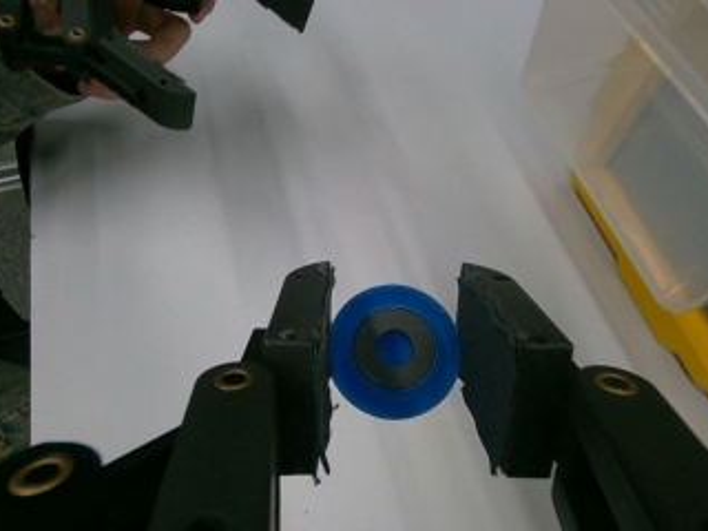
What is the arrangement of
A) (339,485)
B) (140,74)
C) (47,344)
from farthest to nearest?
(47,344) → (339,485) → (140,74)

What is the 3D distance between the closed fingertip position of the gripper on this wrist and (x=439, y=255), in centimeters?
19.5

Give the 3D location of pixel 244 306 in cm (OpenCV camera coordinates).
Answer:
(-6.5, 2.4, 28.6)

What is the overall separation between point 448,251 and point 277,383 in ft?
0.797

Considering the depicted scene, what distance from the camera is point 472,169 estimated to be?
334 mm

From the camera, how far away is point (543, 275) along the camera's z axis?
295 mm

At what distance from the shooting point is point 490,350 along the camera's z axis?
3.11 inches

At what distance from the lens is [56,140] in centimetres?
34.7

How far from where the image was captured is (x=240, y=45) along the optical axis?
394 millimetres

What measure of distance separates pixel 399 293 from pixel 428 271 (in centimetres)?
21.3

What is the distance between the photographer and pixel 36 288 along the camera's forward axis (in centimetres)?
29.0

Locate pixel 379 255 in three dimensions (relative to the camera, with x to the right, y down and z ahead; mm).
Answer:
(16, -6, 302)

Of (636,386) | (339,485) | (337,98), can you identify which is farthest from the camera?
(337,98)

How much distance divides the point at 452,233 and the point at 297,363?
0.821ft

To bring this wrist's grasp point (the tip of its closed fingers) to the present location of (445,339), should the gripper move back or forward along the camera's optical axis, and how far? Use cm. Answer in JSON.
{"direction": "back", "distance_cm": 2.7}

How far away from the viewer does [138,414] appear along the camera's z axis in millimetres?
257

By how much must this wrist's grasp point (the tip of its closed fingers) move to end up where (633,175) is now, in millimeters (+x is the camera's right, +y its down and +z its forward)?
(127, -50, 119)

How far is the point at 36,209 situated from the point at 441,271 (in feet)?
0.891

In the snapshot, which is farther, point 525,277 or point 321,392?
point 525,277

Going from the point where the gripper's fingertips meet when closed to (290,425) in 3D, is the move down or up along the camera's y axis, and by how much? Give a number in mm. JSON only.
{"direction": "down", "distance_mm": 18}

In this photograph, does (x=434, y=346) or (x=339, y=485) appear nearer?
(x=434, y=346)

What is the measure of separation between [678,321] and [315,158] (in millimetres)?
241

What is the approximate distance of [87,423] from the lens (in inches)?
10.03

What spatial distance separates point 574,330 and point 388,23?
291mm

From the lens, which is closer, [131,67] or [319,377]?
[319,377]

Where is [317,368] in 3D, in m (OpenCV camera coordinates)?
(-0.006, 0.016, 0.073)

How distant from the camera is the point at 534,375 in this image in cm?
7.0
